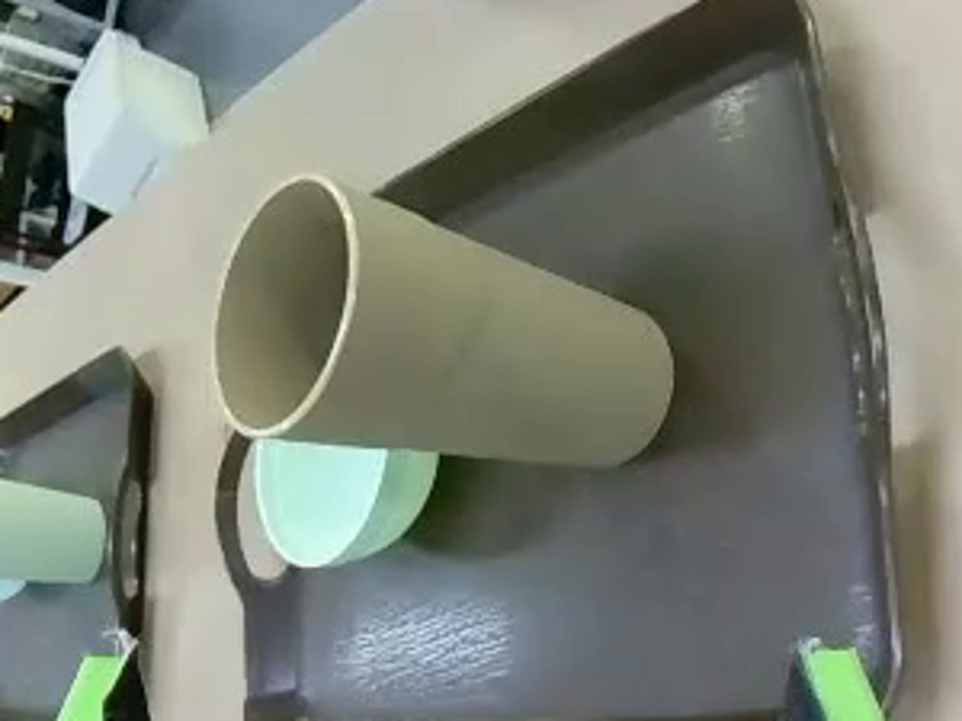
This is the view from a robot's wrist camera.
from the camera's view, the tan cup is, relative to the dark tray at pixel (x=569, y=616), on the left.
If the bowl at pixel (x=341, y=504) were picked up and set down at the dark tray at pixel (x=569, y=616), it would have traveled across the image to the right.
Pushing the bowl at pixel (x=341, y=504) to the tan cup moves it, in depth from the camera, closer
